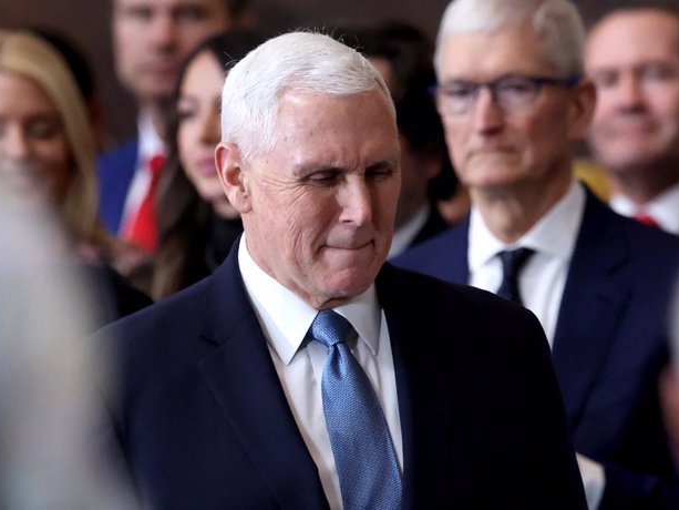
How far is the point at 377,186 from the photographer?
5984 millimetres

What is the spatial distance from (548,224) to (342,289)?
2.55m

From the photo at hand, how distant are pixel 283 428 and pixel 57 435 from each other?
305 cm

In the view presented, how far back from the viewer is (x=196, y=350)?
5969mm

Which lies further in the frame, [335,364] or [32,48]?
[32,48]

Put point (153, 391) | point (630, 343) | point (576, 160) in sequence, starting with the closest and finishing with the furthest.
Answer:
1. point (153, 391)
2. point (630, 343)
3. point (576, 160)

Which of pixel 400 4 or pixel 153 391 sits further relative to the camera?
pixel 400 4

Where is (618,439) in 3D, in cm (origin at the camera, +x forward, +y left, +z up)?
(766, -65, -43)

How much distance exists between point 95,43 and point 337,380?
9472 millimetres

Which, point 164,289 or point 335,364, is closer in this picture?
point 335,364

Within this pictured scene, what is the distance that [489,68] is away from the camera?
869 centimetres

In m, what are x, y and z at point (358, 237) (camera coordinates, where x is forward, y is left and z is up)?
(5.93, -0.03, 0.03)

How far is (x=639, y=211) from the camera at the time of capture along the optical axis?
36.8 ft

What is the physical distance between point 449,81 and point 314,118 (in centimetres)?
299

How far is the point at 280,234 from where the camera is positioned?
6.05 metres

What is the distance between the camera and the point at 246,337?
19.5 feet

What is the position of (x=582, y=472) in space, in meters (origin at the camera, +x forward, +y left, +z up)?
(7.26, -0.53, -0.48)

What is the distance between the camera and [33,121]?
1009 centimetres

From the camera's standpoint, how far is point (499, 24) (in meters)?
8.66

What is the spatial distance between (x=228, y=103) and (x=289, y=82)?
0.94 feet

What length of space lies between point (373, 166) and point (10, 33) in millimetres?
4742

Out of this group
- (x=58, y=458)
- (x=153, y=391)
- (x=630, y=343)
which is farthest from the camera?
(x=630, y=343)

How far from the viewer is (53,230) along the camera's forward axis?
3031 mm
